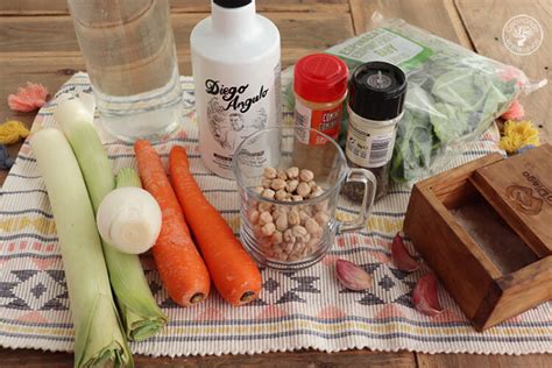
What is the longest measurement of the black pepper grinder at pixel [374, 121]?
12.6 centimetres.
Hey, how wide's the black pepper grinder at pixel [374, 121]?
4.3 centimetres.
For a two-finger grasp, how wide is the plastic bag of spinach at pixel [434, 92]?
17.4 centimetres.
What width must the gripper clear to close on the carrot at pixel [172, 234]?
3.5 centimetres.
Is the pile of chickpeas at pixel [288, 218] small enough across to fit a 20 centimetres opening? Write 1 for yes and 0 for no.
1
